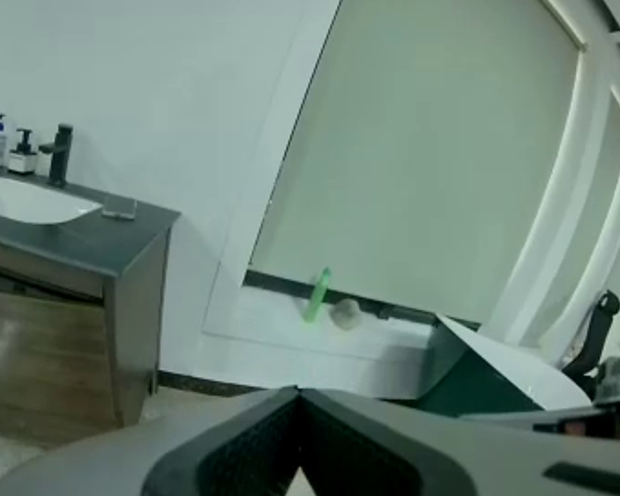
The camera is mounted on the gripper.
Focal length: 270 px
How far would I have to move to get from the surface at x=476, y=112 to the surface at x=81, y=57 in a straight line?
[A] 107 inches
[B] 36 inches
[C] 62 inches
[C] 62 inches

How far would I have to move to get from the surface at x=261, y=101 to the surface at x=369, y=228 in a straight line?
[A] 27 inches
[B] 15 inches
[A] 27 inches

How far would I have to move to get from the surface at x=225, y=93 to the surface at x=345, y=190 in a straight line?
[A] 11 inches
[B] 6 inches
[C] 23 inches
[C] 23 inches

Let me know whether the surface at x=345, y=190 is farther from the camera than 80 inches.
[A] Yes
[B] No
[B] No

